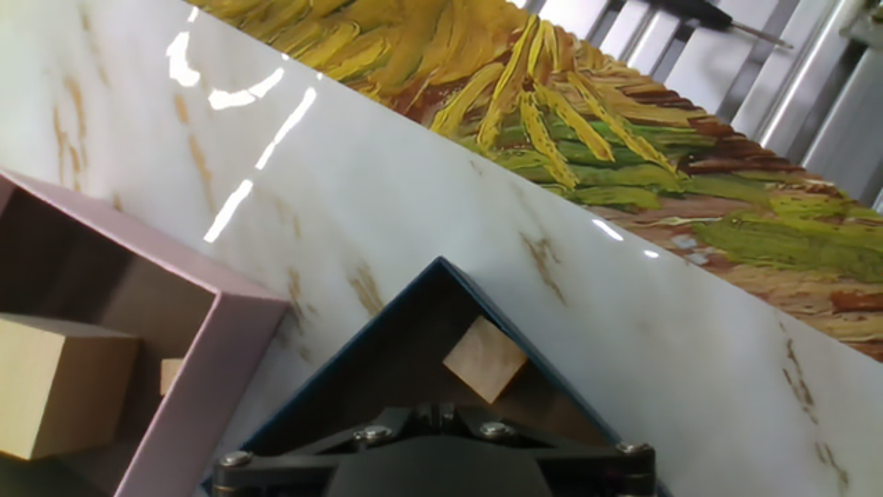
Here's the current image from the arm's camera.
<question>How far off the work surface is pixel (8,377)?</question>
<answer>about 5.9 cm</answer>
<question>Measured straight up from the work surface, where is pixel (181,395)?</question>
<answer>about 6.3 cm</answer>
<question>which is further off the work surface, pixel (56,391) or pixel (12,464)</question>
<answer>pixel (56,391)</answer>
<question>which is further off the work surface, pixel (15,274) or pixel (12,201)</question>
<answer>pixel (12,201)</answer>
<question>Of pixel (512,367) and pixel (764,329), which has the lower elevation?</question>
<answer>pixel (764,329)</answer>
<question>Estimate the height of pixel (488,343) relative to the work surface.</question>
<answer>about 3.2 cm</answer>
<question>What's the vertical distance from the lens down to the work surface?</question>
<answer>about 33.2 cm</answer>
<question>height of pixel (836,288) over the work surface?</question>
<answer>about 0.0 cm</answer>
